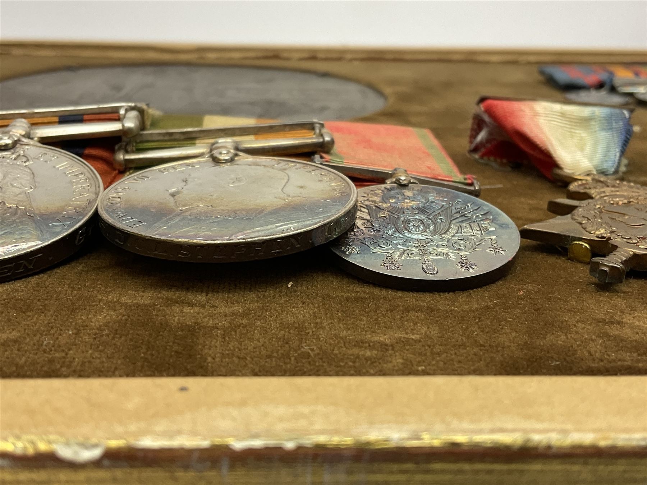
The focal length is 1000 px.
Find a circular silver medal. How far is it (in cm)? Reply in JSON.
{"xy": [227, 208], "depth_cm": 13.9}
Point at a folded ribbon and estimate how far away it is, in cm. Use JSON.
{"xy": [550, 135], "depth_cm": 18.4}
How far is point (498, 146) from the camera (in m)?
0.194
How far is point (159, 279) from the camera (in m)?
0.139
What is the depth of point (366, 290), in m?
0.138
